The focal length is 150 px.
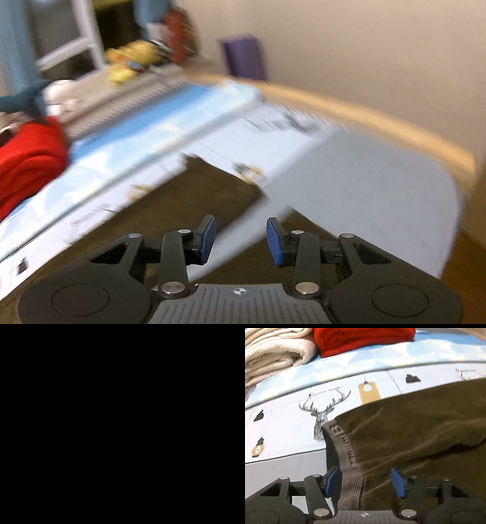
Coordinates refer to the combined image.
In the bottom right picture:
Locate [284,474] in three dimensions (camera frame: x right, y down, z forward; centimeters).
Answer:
(-20.8, 12.1, 32.6)

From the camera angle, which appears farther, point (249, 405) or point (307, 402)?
point (249, 405)

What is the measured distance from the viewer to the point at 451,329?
1.111m

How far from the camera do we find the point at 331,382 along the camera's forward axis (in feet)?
1.893

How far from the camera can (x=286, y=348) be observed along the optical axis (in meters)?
0.648

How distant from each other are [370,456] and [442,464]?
15.5cm

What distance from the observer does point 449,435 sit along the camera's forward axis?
286mm

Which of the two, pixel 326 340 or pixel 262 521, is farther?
pixel 326 340

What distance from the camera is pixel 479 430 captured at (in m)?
0.285

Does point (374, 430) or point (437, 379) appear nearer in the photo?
point (374, 430)

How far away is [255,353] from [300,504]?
0.875 meters

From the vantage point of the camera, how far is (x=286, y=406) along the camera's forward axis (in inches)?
20.67

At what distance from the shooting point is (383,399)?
422 millimetres

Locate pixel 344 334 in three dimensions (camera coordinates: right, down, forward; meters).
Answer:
(-0.113, -0.505, 0.704)

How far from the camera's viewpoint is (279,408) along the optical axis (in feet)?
1.711

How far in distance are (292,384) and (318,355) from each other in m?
0.298

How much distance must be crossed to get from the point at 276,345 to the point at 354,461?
0.774 m

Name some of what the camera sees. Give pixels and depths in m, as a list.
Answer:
- folded red blanket (361, 328): 0.684 m
- printed bedsheet (290, 427): 0.437 m
- olive-green pants (439, 427): 0.324 m
